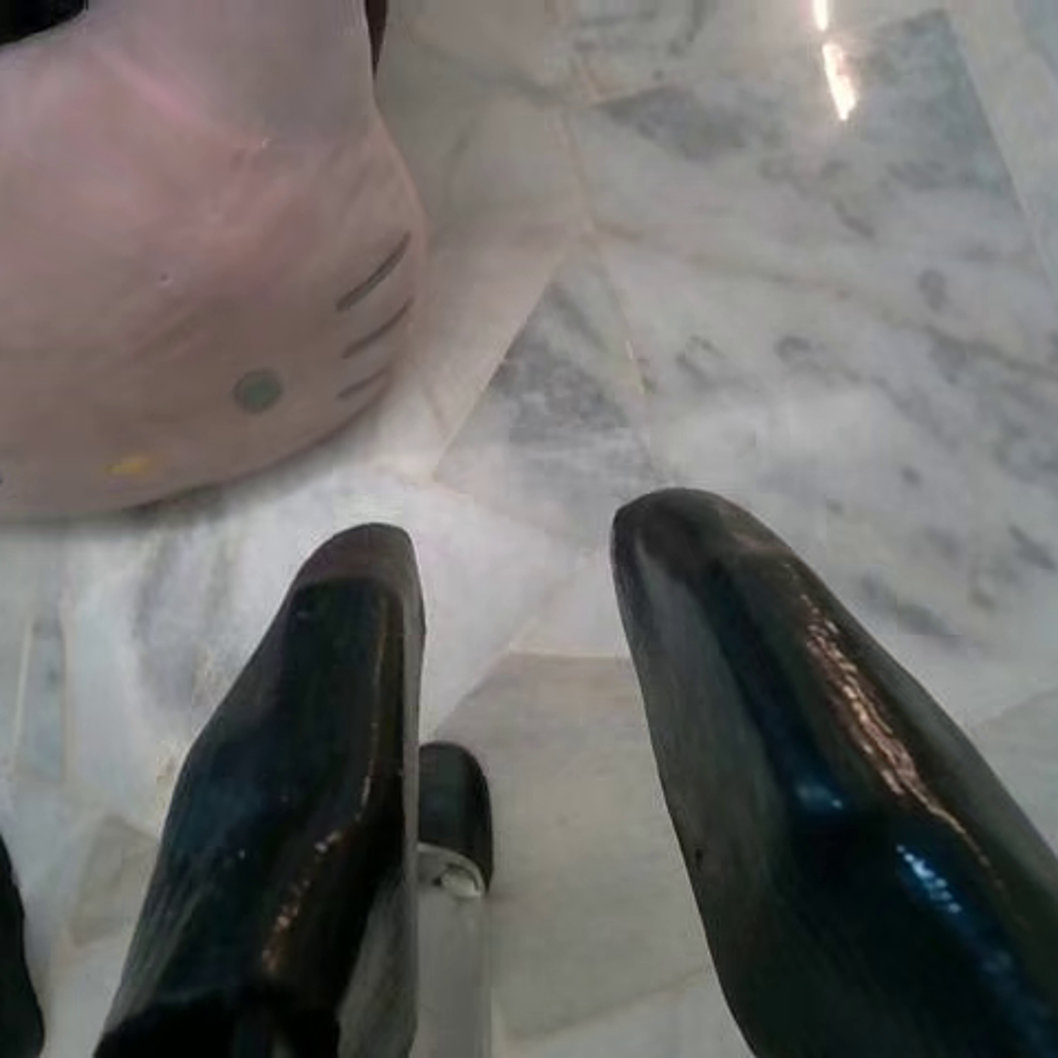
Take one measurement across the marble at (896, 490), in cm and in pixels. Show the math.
Actual span ≈ 51.0 cm
Opposite edges: (743, 75), (981, 718)
Span in pixels = sqrt((981 - 743)^2 + (718 - 75)^2) = 686 px
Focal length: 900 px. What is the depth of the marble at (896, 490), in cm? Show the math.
Depth = focal length * actual span / span in pixels = 900 * 51.0 / 686 = 66.9 cm
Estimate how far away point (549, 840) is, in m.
0.623
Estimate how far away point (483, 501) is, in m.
0.670
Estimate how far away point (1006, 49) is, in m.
0.682
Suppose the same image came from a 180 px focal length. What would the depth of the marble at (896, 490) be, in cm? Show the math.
Depth = focal length * actual span / span in pixels = 180 * 51.0 / 686 = 13.4 cm
